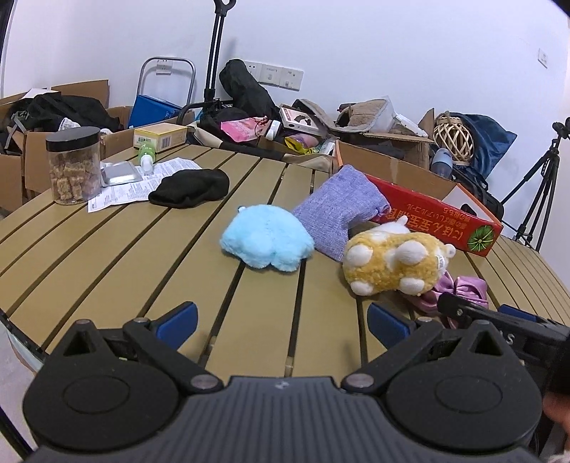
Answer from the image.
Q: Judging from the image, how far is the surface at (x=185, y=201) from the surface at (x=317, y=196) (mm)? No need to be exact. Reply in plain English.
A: Best guess: 170 mm.
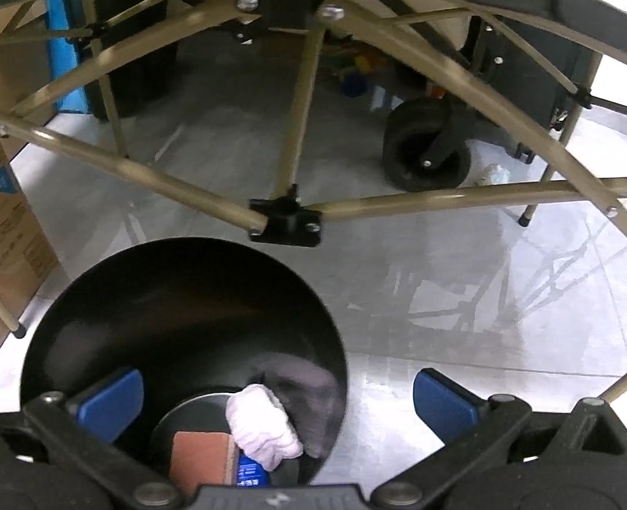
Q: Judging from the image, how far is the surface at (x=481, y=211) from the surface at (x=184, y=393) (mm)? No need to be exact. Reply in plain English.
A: Best guess: 629 mm.
